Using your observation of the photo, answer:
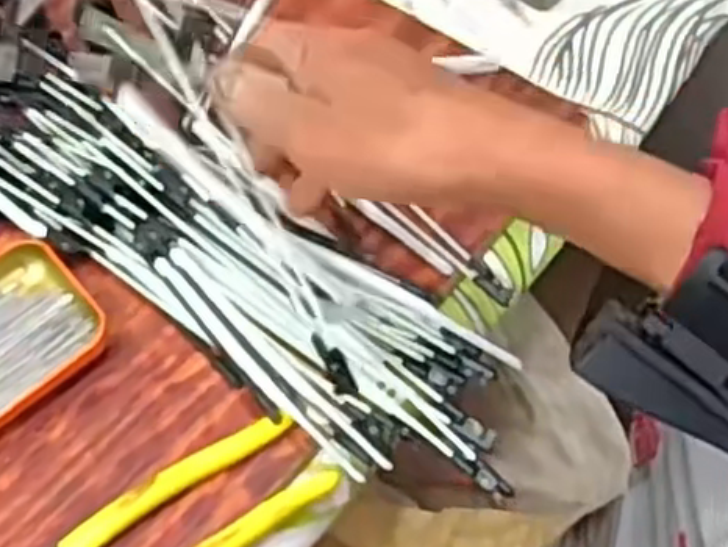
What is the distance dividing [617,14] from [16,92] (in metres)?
0.349

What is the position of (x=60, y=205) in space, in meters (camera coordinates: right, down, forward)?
(-0.153, -0.034, 0.521)

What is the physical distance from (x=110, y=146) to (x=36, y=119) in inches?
2.15

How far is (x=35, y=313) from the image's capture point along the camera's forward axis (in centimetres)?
50.5

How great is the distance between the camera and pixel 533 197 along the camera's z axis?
35.7 cm

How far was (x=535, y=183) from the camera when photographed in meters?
0.354

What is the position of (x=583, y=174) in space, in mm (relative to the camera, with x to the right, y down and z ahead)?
(74, -34, 347)

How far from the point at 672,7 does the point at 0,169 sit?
39.4cm

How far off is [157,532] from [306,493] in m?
0.068

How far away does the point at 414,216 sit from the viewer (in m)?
0.526

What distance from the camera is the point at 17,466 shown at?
0.475 meters

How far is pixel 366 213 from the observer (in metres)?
0.524

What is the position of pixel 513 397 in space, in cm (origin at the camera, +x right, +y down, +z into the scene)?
(10.7, 8.9, 74.6)

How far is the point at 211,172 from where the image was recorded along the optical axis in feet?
1.626

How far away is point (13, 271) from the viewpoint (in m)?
0.520

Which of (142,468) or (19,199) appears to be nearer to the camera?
(142,468)

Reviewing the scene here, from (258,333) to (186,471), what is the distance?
7.0 cm

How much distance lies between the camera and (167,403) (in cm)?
48.8

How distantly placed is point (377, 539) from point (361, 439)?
7.09 inches
